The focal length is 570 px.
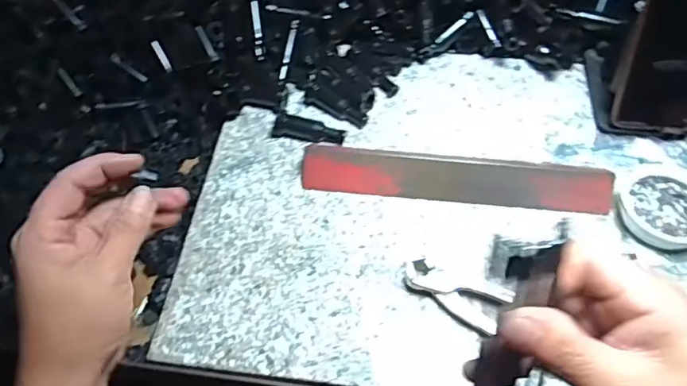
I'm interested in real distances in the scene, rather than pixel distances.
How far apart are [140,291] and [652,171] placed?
0.446m

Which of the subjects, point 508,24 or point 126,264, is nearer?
point 126,264

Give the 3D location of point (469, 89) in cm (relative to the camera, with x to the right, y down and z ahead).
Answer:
(12.5, -10.3, 56.2)

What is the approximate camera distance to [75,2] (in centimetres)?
55.4

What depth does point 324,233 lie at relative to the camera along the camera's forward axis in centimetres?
47.1

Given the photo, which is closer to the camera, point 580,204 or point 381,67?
point 580,204

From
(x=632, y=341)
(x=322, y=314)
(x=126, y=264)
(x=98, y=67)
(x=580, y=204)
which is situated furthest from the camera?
(x=98, y=67)

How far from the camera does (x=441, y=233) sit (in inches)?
18.29

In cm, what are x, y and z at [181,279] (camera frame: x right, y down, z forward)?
(-12.8, 6.9, 44.9)

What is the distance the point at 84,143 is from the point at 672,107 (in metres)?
0.580

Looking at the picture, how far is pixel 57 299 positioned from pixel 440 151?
0.340m

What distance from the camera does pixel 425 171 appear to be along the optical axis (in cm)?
48.8

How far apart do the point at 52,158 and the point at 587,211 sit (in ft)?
1.535

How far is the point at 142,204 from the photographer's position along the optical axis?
32.6 cm

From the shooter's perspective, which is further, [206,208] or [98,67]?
[98,67]

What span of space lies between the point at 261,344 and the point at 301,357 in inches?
1.26

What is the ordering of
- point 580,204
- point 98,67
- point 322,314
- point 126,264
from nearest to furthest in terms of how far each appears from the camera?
point 126,264 < point 322,314 < point 580,204 < point 98,67

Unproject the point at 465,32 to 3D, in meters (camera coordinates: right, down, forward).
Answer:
(0.125, -0.164, 0.580)

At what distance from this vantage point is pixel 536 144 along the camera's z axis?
526 millimetres

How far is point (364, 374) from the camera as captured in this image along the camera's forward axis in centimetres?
40.5

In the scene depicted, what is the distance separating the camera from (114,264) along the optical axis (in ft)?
0.987

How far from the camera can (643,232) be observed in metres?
0.450

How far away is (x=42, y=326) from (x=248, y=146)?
273 mm
